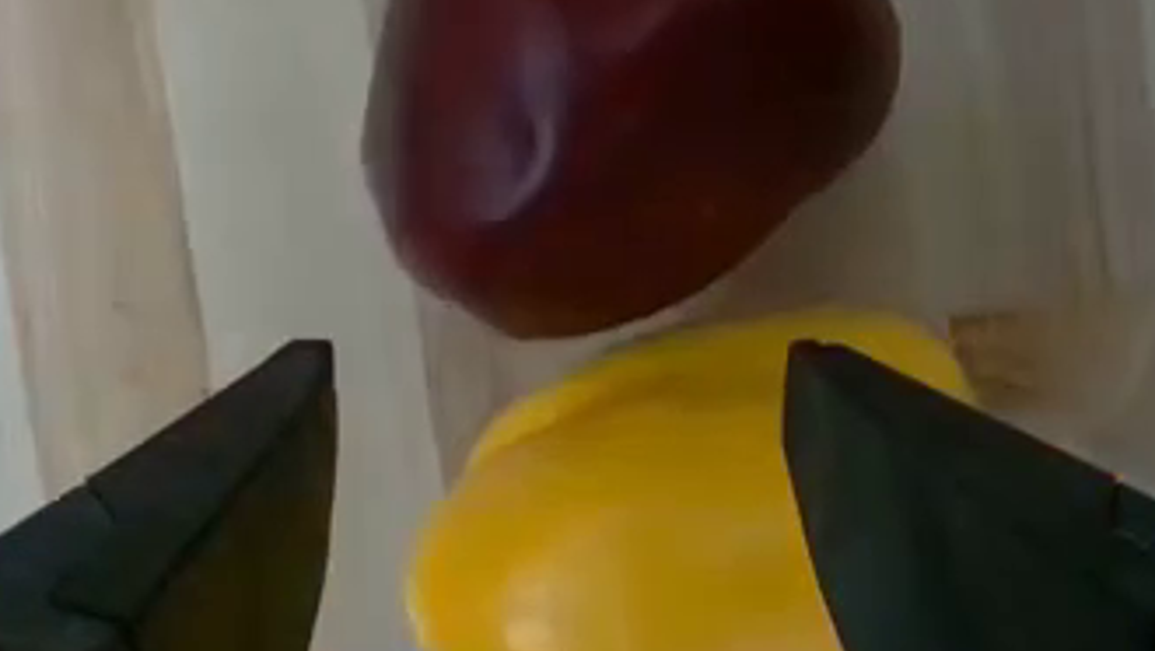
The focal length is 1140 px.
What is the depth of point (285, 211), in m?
0.216
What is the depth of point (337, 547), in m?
0.215
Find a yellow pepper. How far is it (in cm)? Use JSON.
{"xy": [610, 586], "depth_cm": 13.4}
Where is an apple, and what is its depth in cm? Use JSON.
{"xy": [642, 36], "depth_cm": 13.3}
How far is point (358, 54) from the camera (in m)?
0.211
